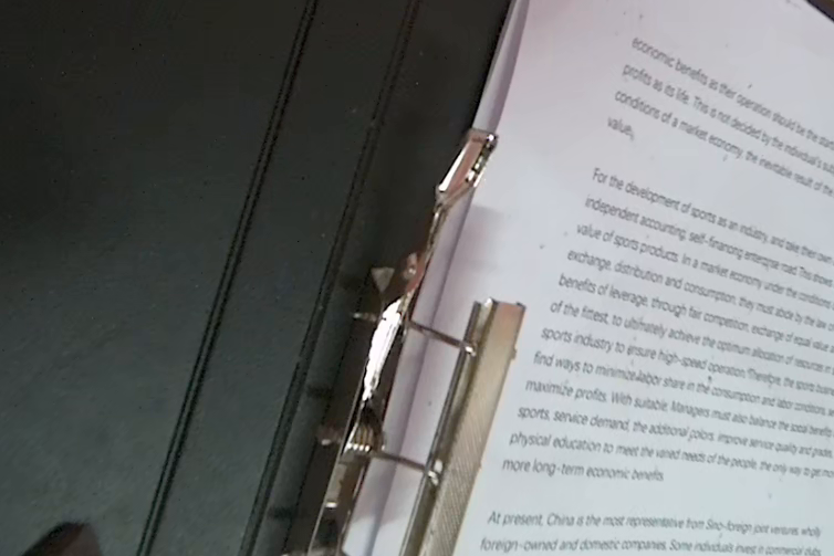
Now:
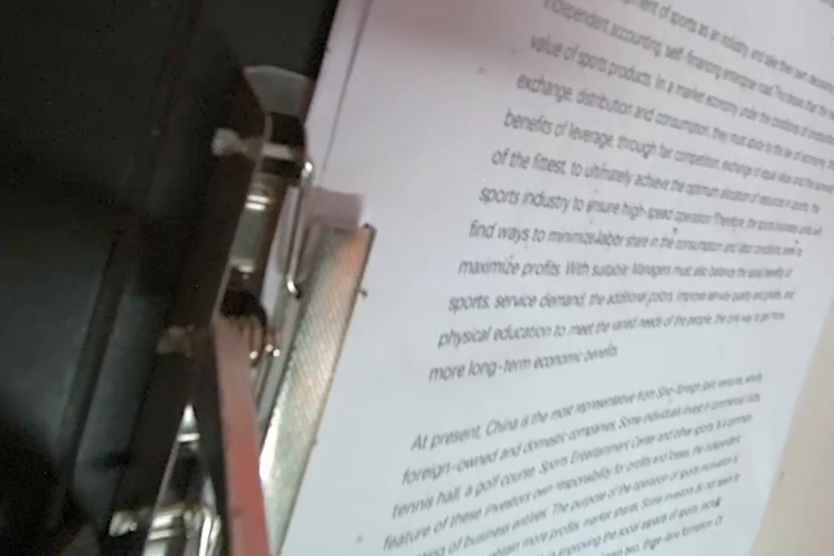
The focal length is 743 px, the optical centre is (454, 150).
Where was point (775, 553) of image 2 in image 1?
out of view
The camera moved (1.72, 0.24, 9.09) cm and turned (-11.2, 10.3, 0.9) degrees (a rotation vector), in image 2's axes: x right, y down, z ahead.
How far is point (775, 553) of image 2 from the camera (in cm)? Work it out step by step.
Same point in image 1: out of view, so can't triangulate
Depth ~ 30.6 cm
